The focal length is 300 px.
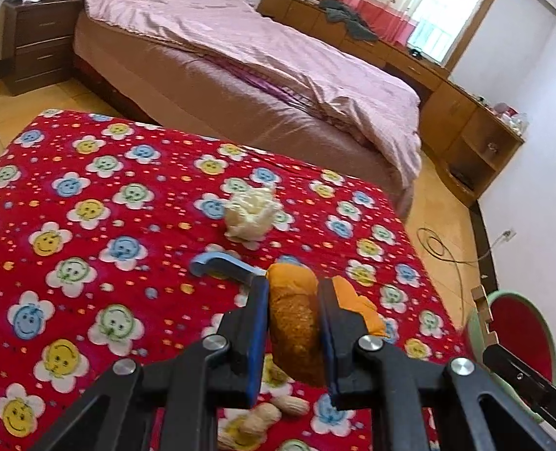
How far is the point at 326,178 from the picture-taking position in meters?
0.452

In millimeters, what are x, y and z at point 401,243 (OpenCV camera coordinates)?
(174, 27, 402)

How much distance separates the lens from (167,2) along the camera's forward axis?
1.324 metres

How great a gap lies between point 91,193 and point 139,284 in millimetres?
117

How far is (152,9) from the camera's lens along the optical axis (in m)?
1.147

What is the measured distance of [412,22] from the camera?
8.283 feet

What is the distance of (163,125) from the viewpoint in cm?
113.8

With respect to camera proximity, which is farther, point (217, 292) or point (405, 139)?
point (405, 139)

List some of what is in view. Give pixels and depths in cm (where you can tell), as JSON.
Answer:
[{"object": "white crumpled paper ball", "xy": [248, 213], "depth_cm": 28.7}, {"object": "nightstand", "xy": [39, 42]}, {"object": "orange crumpled wad", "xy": [295, 328], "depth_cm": 10.2}, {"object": "red smiley-flower cloth", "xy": [71, 227], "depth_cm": 22.5}, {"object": "blue scrap", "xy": [222, 264], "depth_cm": 25.6}]

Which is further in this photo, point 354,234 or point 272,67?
point 272,67

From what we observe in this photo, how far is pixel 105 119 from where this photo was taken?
0.345 metres

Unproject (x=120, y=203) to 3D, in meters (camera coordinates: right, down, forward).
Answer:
(-0.157, -0.020, 0.269)

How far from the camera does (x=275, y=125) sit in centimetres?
94.0

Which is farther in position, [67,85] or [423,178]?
[423,178]

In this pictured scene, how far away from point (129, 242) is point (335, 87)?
3.011ft

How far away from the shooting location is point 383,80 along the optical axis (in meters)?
1.705

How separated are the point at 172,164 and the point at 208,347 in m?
0.300

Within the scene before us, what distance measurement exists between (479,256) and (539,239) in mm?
554
